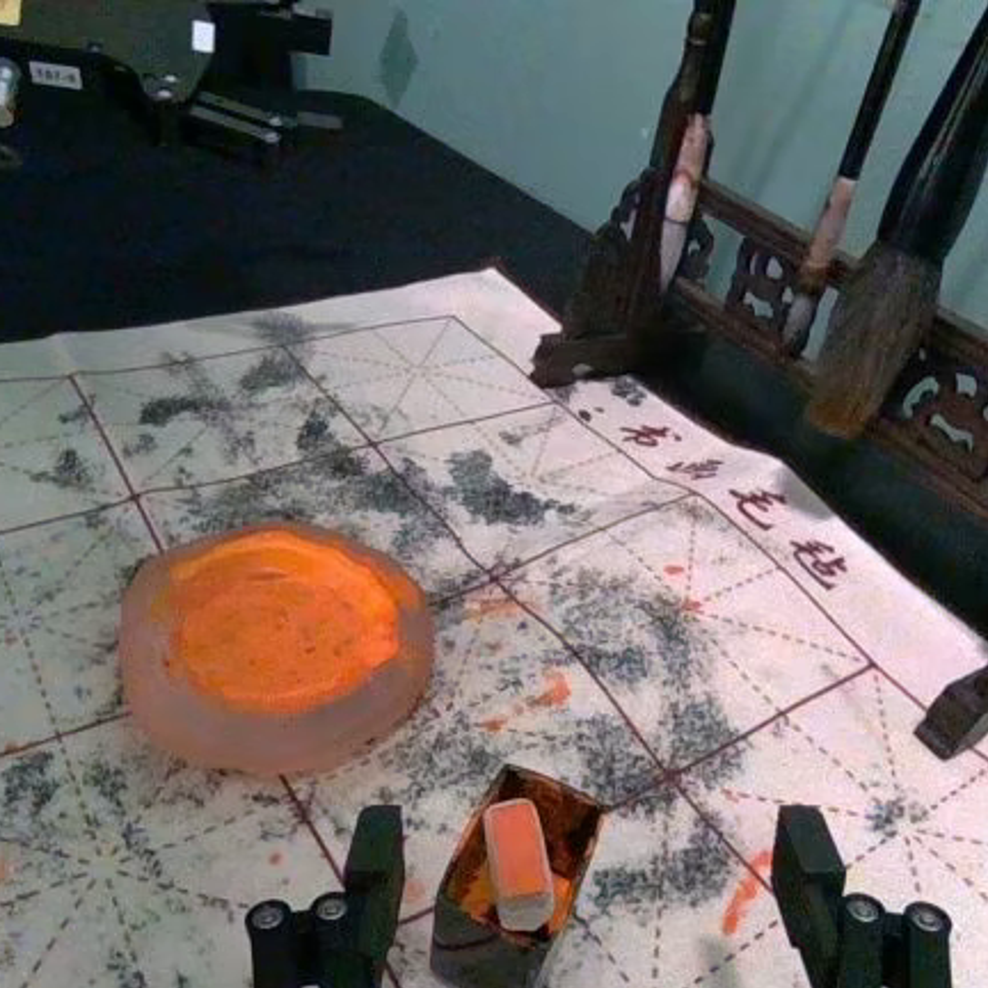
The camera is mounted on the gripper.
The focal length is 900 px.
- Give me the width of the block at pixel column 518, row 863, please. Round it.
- 1 centimeter
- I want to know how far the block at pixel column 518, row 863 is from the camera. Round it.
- 16 centimeters
